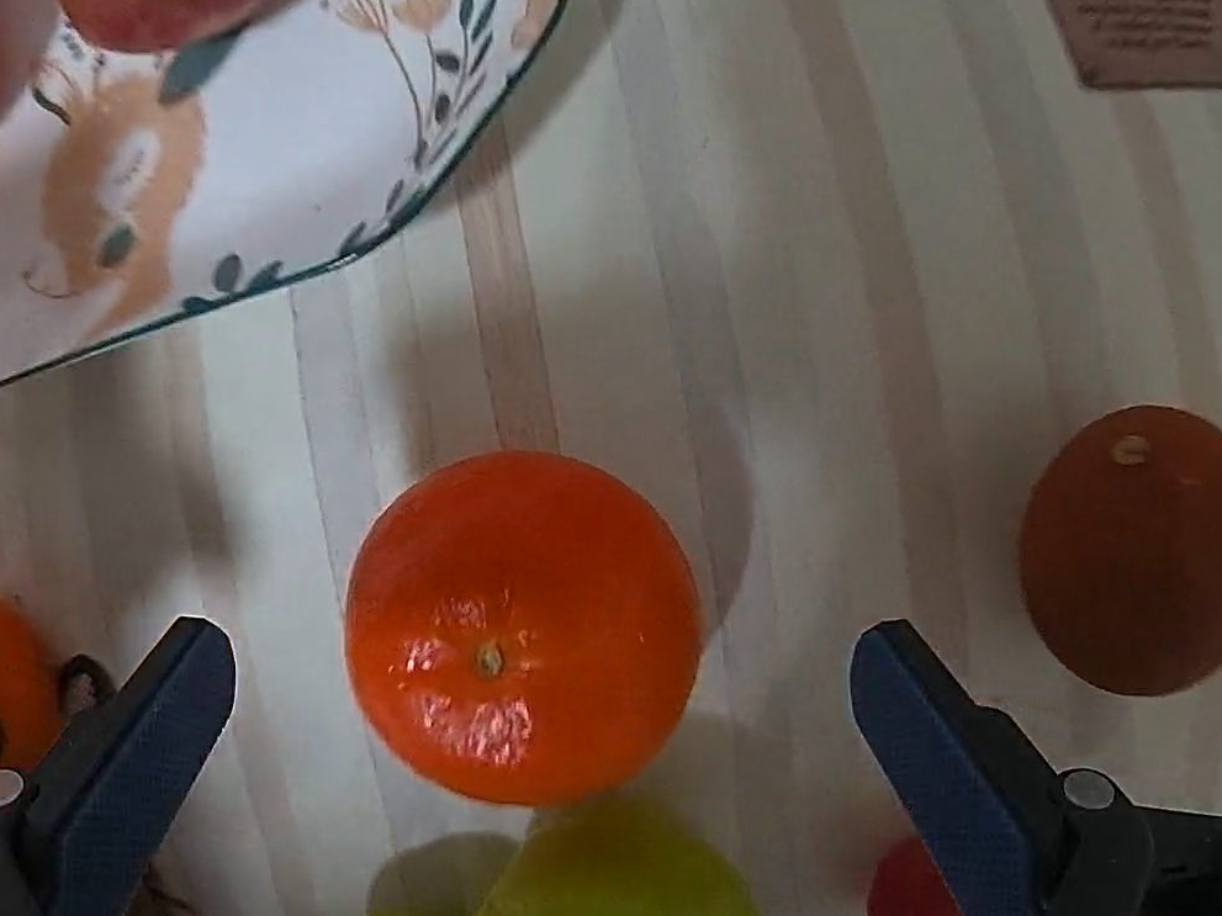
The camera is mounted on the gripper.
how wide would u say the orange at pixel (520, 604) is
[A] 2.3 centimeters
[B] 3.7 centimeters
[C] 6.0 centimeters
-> C
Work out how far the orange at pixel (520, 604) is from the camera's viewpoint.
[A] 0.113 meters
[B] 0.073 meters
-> A
